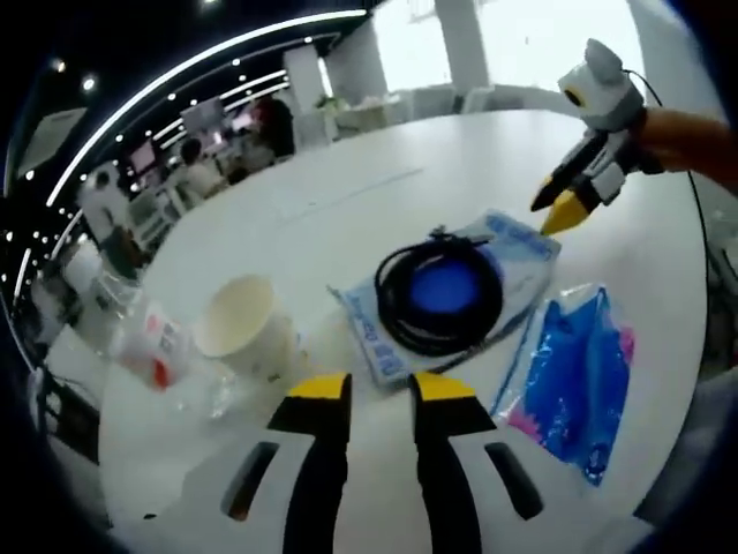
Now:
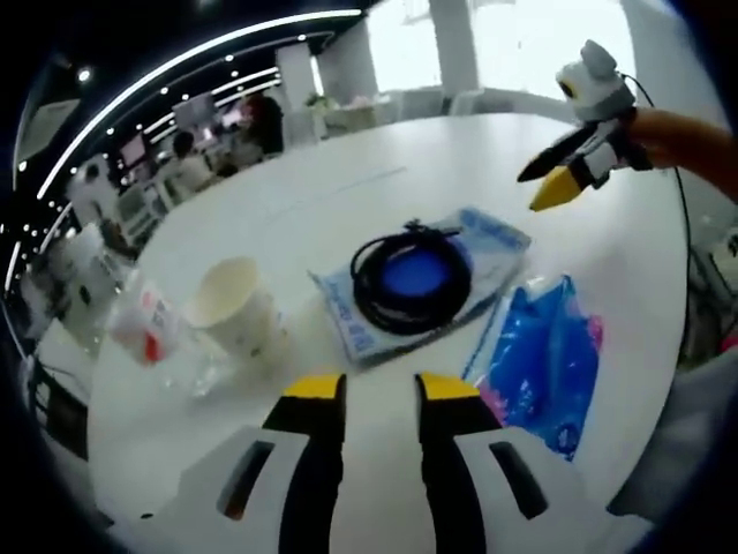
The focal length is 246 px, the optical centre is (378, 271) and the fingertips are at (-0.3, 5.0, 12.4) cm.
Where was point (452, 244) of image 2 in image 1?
[481, 253]
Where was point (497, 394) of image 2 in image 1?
[533, 417]
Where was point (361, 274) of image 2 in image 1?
[385, 287]
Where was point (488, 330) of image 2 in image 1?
[522, 348]
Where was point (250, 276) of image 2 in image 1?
[266, 298]
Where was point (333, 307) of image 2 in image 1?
[357, 325]
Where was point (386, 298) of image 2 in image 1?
[414, 315]
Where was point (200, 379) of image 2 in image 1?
[214, 400]
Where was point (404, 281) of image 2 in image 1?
[433, 295]
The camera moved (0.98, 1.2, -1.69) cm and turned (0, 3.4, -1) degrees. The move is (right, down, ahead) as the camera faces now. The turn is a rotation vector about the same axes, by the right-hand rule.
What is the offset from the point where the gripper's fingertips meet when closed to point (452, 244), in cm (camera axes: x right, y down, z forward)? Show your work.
In image 1: (481, 253)
Lens distortion: too large to triangulate
Estimated depth ≈ 24.1 cm
Right of the camera ≈ 7.5 cm
Down from the camera ≈ -2.7 cm
From the fingertips = (right, down, depth) - fingertips = (7.5, -2.7, 24.1) - (-0.3, 5.0, 12.4) = (7.8, -7.7, 11.7) cm
Between the fingers? no
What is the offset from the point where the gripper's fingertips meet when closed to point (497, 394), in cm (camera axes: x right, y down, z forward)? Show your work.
In image 1: (533, 417)
Lens distortion: too large to triangulate
Estimated depth ≈ 13.2 cm
Right of the camera ≈ 7.8 cm
Down from the camera ≈ 8.0 cm
From the fingertips = (right, down, depth) - fingertips = (7.8, 8.0, 13.2) - (-0.3, 5.0, 12.4) = (8.1, 3.0, 0.8) cm
Between the fingers? no
